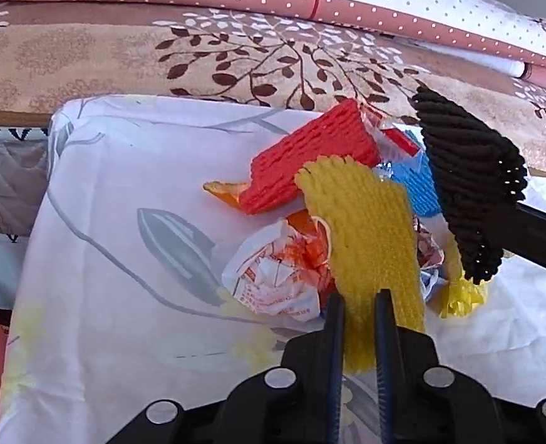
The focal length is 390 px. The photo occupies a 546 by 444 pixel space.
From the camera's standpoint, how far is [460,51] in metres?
0.609

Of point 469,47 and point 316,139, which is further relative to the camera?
point 469,47

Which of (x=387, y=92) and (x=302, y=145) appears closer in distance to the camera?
(x=302, y=145)

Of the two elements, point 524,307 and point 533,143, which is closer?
point 524,307

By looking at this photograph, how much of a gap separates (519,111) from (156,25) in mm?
575

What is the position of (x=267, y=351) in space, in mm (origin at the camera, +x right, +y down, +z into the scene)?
(-5, 70, 203)

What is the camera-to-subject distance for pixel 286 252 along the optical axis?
20.2cm

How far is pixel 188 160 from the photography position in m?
0.294

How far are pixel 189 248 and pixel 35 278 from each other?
10.2 cm

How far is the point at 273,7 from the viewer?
50.7cm

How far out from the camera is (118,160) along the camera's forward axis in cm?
27.9

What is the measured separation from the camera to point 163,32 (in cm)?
41.8

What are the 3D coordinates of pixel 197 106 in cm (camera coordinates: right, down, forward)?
(-7.1, -10.1, 33.3)

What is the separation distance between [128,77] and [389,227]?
1.071 feet

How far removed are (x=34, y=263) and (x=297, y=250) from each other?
0.160 m

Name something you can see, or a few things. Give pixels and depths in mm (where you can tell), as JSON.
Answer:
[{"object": "red foam net", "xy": [313, 154]}, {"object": "crumpled orange-and-white wrapper", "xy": [281, 262], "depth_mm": 200}, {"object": "yellow foam net", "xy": [367, 243]}]

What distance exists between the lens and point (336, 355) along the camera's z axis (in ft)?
0.295

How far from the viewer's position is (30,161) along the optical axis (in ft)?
1.168
